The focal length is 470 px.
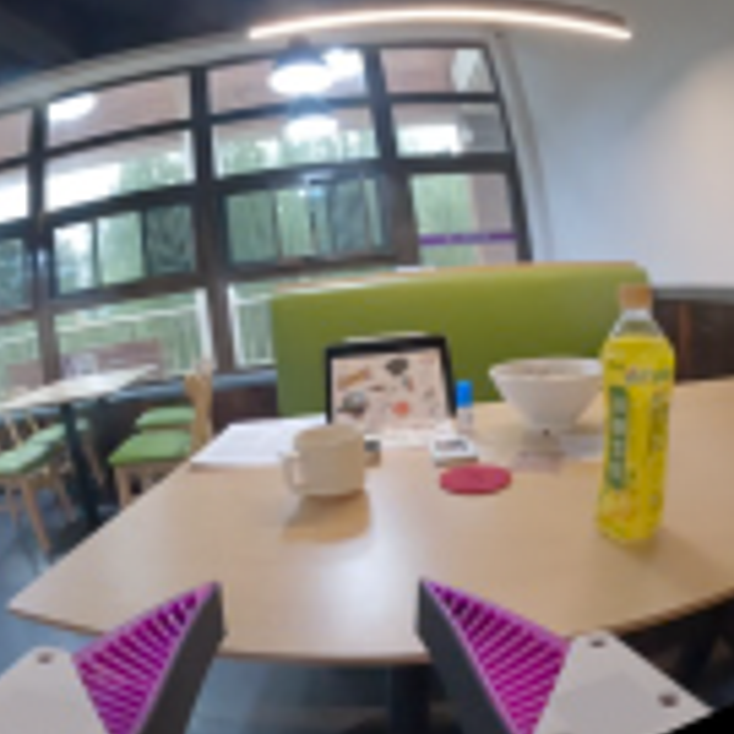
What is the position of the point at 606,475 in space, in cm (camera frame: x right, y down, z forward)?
(22.1, 9.4, 38.8)

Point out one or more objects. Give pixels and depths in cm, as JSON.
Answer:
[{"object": "wooden worktop", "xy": [312, 589], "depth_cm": 34.8}, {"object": "white bowl", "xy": [546, 394], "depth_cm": 64.6}, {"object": "small flat pink disc", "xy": [475, 475], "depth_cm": 56.6}, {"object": "green bench", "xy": [448, 318], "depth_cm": 149.3}, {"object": "white cup", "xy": [328, 464], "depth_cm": 54.0}, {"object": "bottle", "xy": [638, 426], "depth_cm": 35.3}]

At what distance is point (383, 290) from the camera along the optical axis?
1.492 meters

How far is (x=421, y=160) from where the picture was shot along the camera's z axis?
3.072 meters

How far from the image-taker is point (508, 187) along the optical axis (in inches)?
125.12

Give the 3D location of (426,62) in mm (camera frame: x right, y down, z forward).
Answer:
(493, -2272, 2977)

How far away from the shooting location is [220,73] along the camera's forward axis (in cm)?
280.3

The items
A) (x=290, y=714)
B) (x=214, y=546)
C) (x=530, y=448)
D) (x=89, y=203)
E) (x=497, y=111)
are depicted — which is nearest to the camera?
(x=214, y=546)

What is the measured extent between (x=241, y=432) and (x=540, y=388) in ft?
1.851

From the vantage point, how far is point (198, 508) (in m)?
0.531

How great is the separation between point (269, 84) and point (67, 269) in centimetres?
192.5

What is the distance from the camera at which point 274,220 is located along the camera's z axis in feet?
9.983

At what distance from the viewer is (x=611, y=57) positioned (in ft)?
5.195

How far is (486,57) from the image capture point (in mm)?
2971

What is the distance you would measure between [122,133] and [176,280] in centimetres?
119.3

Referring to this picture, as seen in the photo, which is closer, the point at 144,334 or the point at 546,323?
the point at 546,323

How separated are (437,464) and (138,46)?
340.4cm

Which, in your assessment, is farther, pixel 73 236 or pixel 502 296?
pixel 73 236
